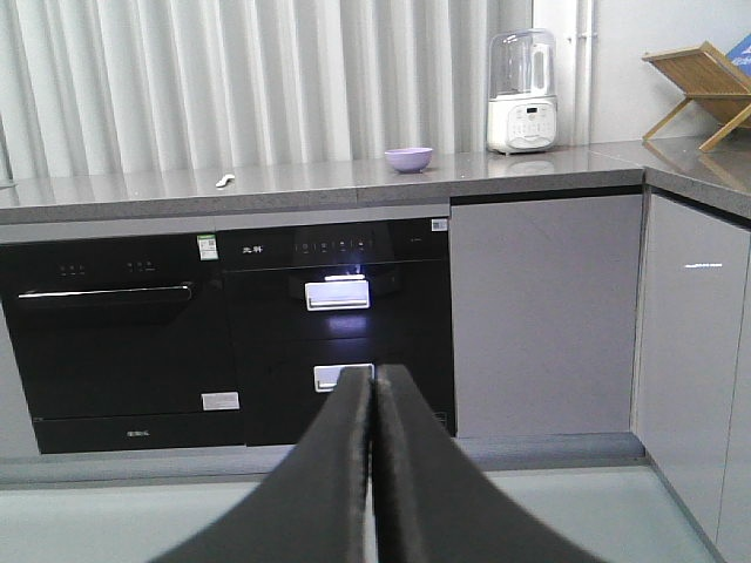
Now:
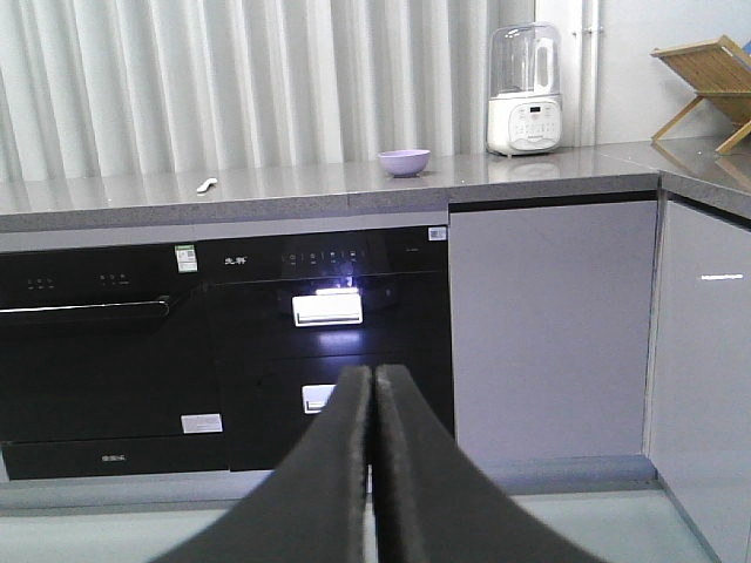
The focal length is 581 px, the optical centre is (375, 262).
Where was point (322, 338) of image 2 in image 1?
[332, 321]
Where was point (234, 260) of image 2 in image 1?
[251, 249]
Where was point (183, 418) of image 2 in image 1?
[203, 396]
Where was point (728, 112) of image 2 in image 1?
[713, 112]
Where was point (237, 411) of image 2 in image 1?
[254, 389]
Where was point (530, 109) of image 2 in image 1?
[527, 110]
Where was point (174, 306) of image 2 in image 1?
[196, 291]
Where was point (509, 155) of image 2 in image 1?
[507, 153]
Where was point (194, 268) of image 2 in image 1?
[214, 256]
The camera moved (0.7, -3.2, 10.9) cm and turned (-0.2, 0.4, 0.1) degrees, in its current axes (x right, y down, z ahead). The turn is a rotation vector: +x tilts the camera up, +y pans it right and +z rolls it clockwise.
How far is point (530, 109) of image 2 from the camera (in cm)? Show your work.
Match in image 1: (527, 110)
Lens distortion: small
With the camera's turn undone = (527, 110) rotated by (0.2, -0.4, -0.1) degrees = (523, 108)
Shift in x = 523 - 530 = -7 px, too small to triangulate
Depth by eye: about 162.9 cm
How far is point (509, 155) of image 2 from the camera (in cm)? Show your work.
Match in image 1: (507, 153)
Lens distortion: small
With the camera's turn undone = (507, 153) rotated by (0.2, -0.4, -0.1) degrees = (503, 151)
Shift in x = 503 - 509 = -6 px, too small to triangulate
Depth by eye: about 169.6 cm
